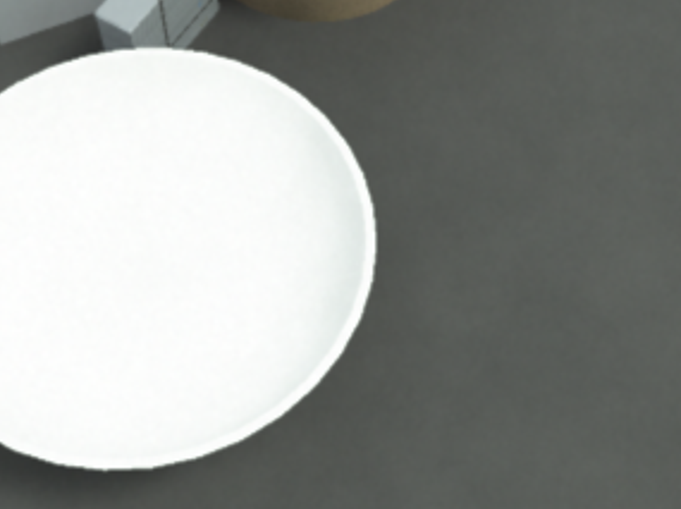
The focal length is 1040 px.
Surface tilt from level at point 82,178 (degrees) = 28
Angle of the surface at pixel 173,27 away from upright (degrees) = 0
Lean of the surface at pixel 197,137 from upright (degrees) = 54
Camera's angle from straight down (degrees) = 28
